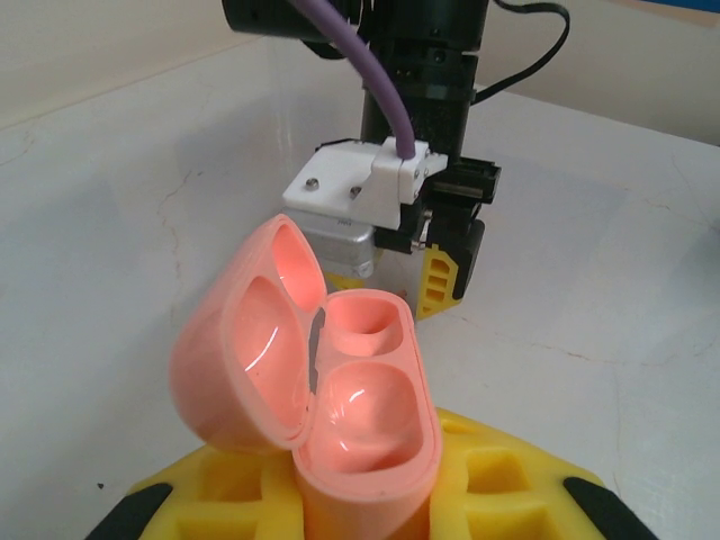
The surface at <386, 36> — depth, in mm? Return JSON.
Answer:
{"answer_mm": 210}
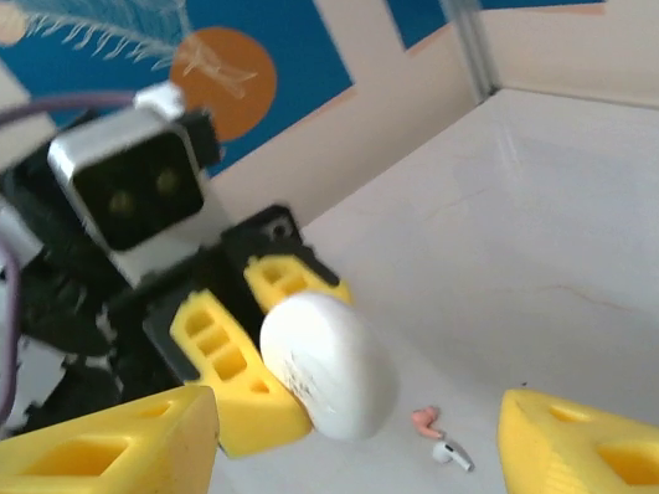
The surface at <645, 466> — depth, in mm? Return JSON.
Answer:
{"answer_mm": 69}
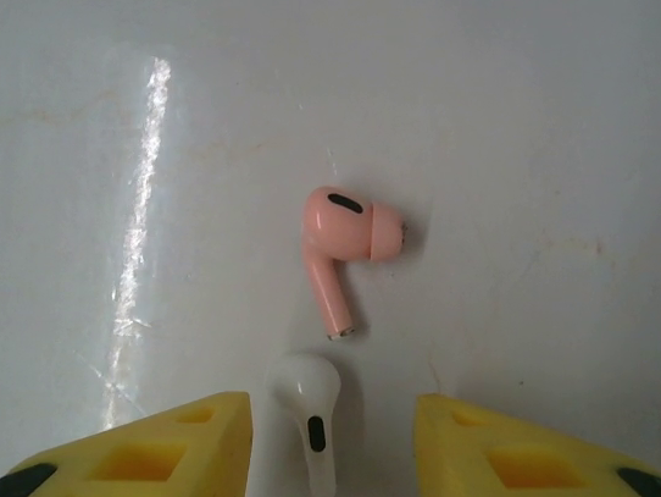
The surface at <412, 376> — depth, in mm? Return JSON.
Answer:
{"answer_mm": 107}
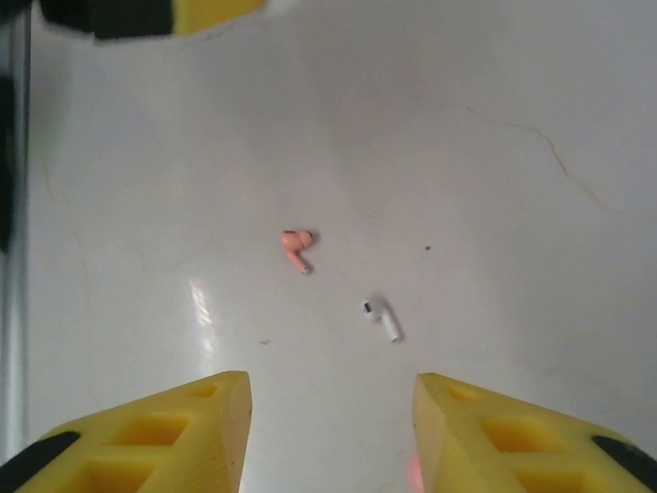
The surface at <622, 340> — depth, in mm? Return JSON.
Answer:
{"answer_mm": 227}
